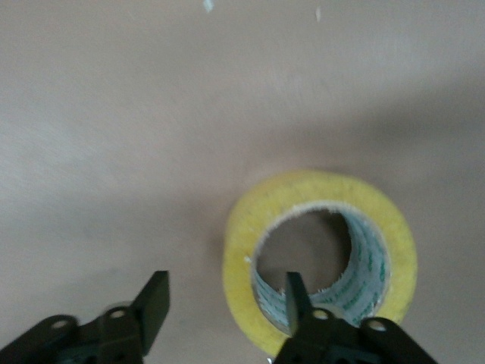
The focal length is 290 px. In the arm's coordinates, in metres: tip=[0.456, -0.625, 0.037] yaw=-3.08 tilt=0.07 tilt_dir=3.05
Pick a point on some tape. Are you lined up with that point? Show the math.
Tape: at (317, 190)
Where the gripper would land: (226, 296)
Error right in the picture ≈ 0.048 m
Error up in the picture ≈ 0.060 m
Picture right, in the arm's axes = (cos(yaw), sin(yaw)) = (cos(-3.08), sin(-3.08)) = (-0.998, -0.062)
Picture up, in the arm's axes = (-sin(yaw), cos(yaw)) = (0.062, -0.998)
Move = error right × picture right + error up × picture up = 0.048 × (-0.998, -0.062) + 0.060 × (0.062, -0.998) = (-0.044, -0.063) m
New position = tip + move = (0.456, -0.625) + (-0.044, -0.063) = (0.412, -0.688) m
Length of the move = √((-0.044)² + (-0.063)²) = 0.077 m
Lined up (within 0.02 m)? 0.077 ≥ 0.02, so no
